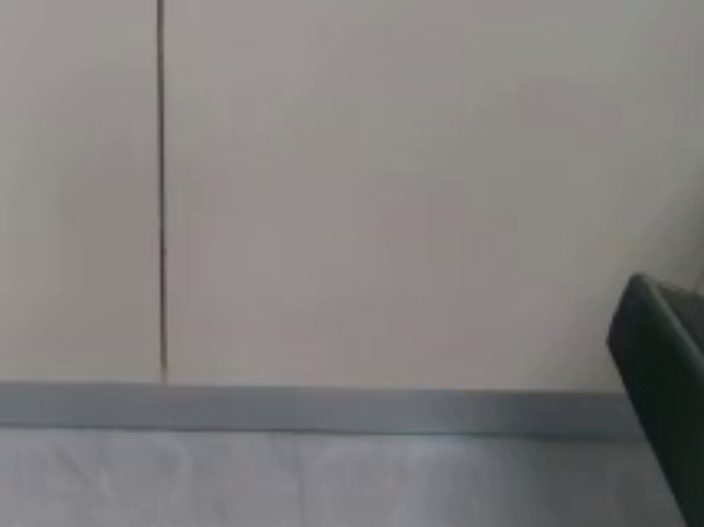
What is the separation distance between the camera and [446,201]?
2.374ft

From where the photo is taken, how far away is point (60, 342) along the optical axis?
765 millimetres

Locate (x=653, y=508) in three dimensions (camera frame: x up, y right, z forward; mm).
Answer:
(-198, 236, 890)

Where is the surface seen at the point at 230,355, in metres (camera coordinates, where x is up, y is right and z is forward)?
(-0.069, -0.091, 0.794)

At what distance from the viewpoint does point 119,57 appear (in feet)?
2.07

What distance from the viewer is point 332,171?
70.0 cm

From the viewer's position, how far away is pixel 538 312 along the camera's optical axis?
79.1 centimetres

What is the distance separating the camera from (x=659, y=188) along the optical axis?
731 millimetres

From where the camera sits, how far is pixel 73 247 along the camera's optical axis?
2.341 feet

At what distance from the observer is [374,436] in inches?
36.08

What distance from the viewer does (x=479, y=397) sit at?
903mm

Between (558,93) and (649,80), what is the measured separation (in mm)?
52

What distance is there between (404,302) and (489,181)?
0.11 metres

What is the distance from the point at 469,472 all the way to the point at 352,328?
19.2cm

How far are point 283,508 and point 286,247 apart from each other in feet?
0.78

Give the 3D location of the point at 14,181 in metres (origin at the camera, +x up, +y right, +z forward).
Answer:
(0.054, -0.219, 0.675)

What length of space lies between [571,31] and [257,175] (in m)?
0.20

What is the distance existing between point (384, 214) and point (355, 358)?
13.3 centimetres
